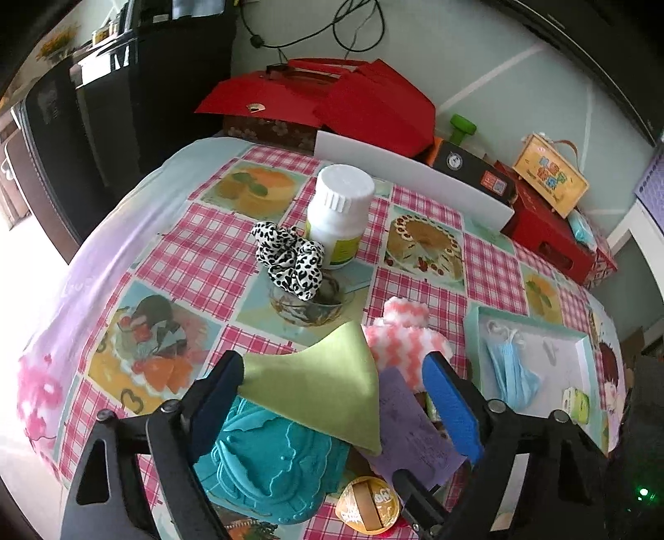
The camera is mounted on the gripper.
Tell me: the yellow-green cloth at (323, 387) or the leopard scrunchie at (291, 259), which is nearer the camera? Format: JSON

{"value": "yellow-green cloth"}

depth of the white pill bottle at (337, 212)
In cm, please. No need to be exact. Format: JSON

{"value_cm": 20}

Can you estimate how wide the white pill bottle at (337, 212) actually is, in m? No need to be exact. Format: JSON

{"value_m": 0.05}

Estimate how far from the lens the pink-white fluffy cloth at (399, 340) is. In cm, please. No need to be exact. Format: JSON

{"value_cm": 18}

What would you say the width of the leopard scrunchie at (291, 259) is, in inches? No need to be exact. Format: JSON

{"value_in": 2}

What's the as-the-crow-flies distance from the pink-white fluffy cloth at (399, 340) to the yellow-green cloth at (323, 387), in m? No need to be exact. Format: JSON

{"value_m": 0.09}

